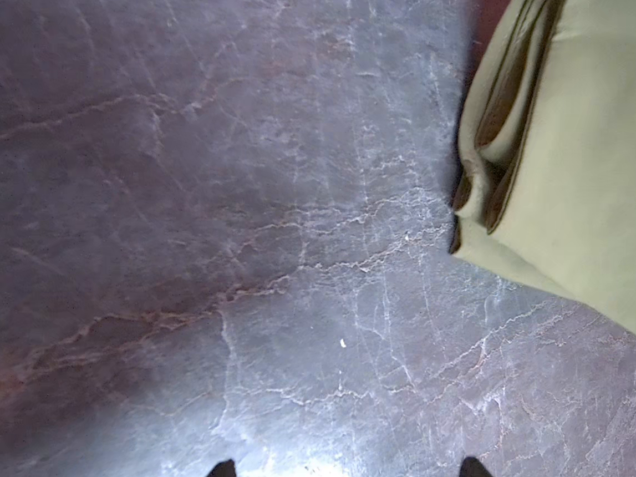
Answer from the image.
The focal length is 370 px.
[request] If you stretched a string from the spot at (474,345) straight to the spot at (634,371), how long would it be? Give it in centimetres. Return JSON.
[reply] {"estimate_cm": 20}
[request] depth from camera for the spot at (349,176)
Give it in centimetres. Return JSON.
[reply] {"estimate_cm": 16}
[request] distance from camera to the spot at (634,371)? Give it in centimetres. Return JSON.
[reply] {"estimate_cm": 27}
[request] Which object, the spot at (474,345) or the spot at (330,375), has more distance to the camera? Return JSON.
[reply] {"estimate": "spot at (474,345)"}
[request] the camera and the spot at (166,133) more than 6 cm apart? Return JSON.
[reply] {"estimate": true}
